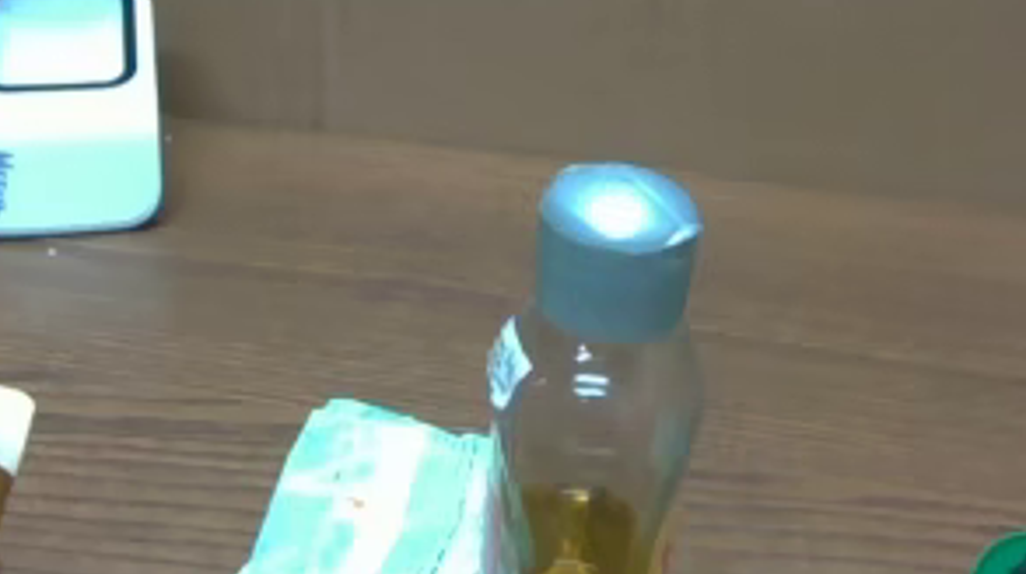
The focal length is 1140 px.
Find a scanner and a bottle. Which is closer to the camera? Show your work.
Scanner: at (64, 106), depth ≈ 50.7 cm
Bottle: at (593, 505), depth ≈ 22.2 cm
Comparison: 22.2 < 50.7
Closer to the camera: bottle
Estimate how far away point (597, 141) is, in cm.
62.5
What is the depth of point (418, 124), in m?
0.64
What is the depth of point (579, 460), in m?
0.22
